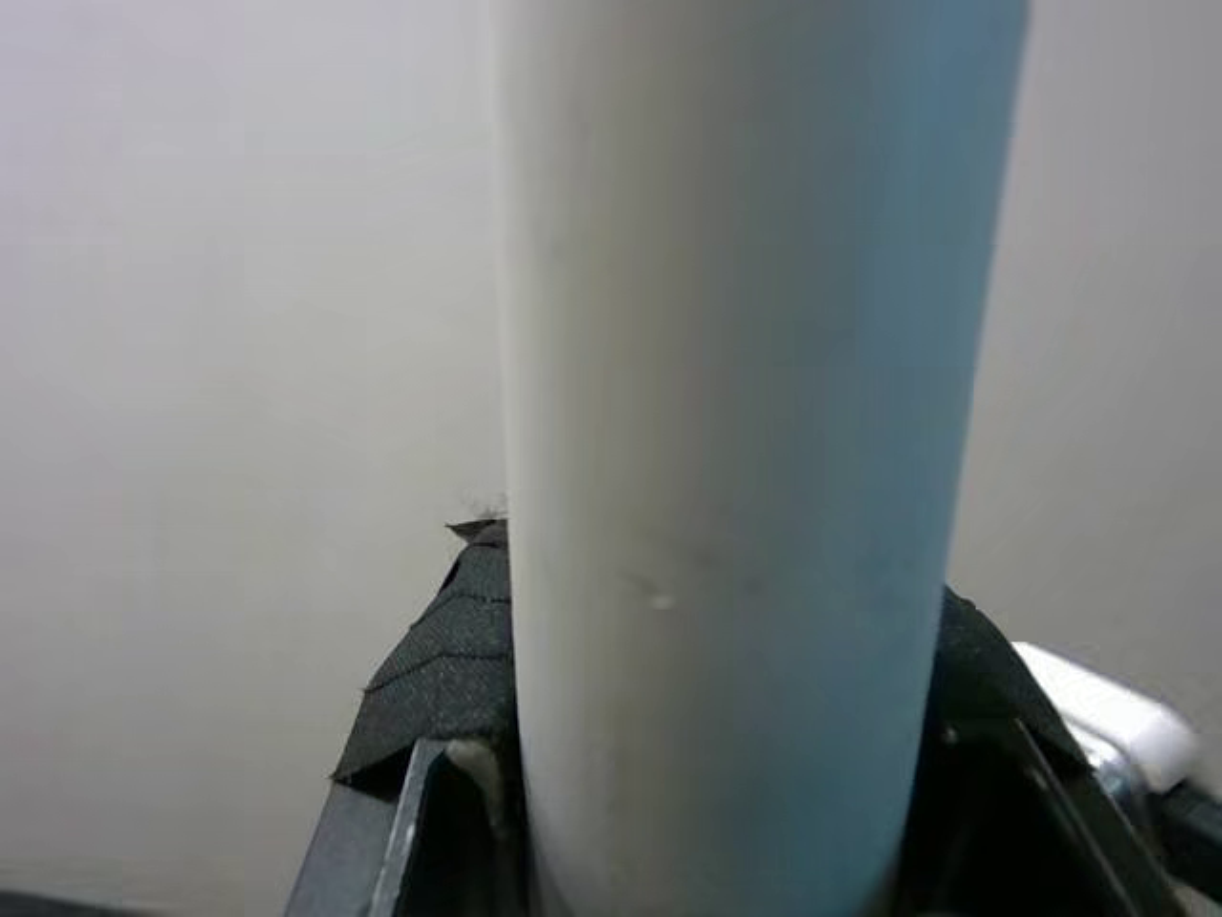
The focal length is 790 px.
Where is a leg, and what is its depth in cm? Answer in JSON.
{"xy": [753, 440], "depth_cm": 5.7}
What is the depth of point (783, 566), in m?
0.059
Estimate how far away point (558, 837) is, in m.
0.063
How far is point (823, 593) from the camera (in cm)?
6.0
